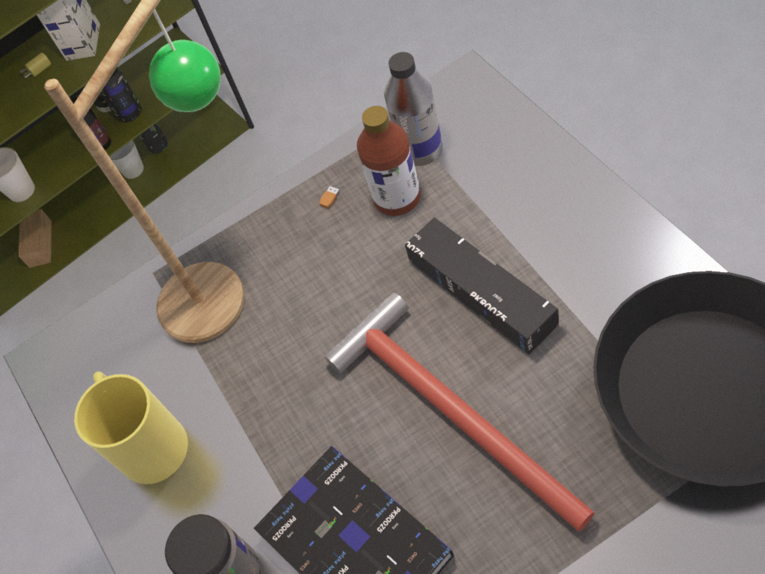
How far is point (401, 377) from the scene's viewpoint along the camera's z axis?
3.494 ft

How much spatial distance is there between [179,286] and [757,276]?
4.063 ft

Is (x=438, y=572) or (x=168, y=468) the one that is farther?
(x=168, y=468)

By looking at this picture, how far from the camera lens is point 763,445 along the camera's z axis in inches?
37.42

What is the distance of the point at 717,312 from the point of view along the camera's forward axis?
1033 mm

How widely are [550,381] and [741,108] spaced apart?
1.34m

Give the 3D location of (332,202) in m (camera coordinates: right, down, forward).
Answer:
(-0.064, -0.108, 1.202)

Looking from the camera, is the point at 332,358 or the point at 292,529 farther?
the point at 332,358

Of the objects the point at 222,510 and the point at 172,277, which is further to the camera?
the point at 172,277

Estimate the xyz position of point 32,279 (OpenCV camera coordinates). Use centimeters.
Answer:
(-82.0, -1.8, 221.1)

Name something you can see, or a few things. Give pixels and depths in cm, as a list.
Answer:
- bottle (413, 108): 112.1 cm
- plug (329, 197): 120.3 cm

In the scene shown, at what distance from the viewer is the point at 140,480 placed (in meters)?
1.05

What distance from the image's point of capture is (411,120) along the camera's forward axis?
1138 millimetres

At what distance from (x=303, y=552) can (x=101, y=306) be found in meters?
0.43

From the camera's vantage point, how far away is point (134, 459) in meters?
0.99

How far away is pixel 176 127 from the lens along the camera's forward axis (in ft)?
7.80

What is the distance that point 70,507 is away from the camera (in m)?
1.90

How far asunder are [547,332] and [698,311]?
16.6 centimetres
